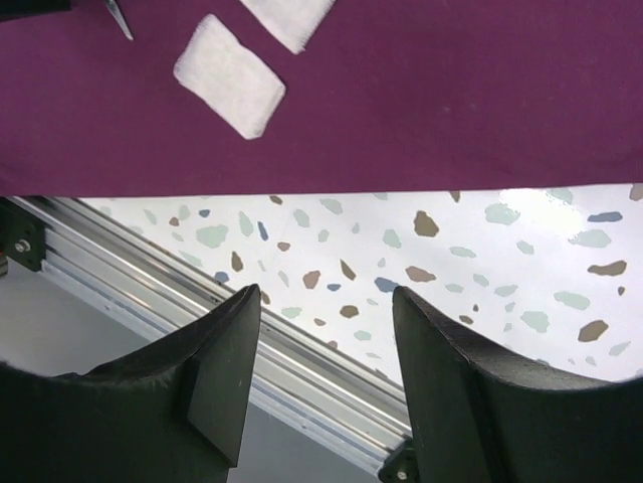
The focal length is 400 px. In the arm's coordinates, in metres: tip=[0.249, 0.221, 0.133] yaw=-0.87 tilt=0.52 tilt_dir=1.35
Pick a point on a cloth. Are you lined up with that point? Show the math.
Cloth: pixel (414, 96)
Going straight down, the gripper lands at: (391, 193)
Offset right in the image ≈ 0.010 m
Offset up in the image ≈ 0.060 m
Image right, in the arm's axes = (cos(yaw), sin(yaw)) = (cos(-0.87), sin(-0.87)) = (0.645, -0.764)
Image up, in the arm's axes = (-sin(yaw), cos(yaw)) = (0.764, 0.645)
Move = offset right · image right + offset up · image up = 0.010 · (0.645, -0.764) + 0.060 · (0.764, 0.645) = (0.052, 0.031) m
Target = tip + move = (0.249, 0.221) + (0.052, 0.031) = (0.301, 0.252) m
Distance to move = √(0.052² + 0.031²) = 0.061 m
Lined up (within 0.02 m)? 0.061 ≥ 0.02, so no
